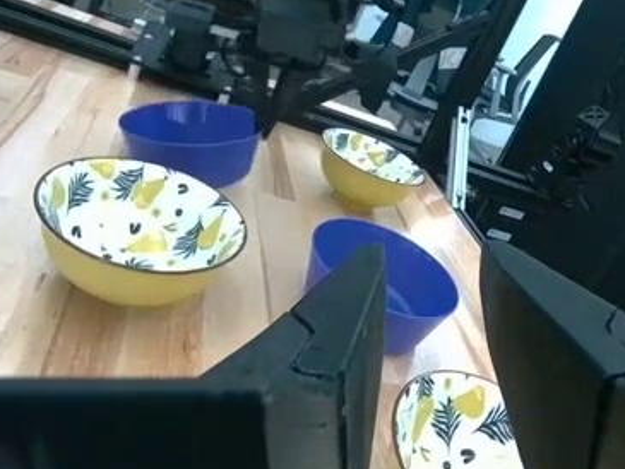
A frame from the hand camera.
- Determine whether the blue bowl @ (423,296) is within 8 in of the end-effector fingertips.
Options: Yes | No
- No
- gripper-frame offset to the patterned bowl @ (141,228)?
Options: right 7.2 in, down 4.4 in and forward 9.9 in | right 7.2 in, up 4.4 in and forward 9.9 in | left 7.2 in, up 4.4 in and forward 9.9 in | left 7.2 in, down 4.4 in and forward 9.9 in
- left 7.2 in, down 4.4 in and forward 9.9 in
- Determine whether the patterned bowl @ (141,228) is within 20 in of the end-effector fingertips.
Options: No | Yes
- Yes
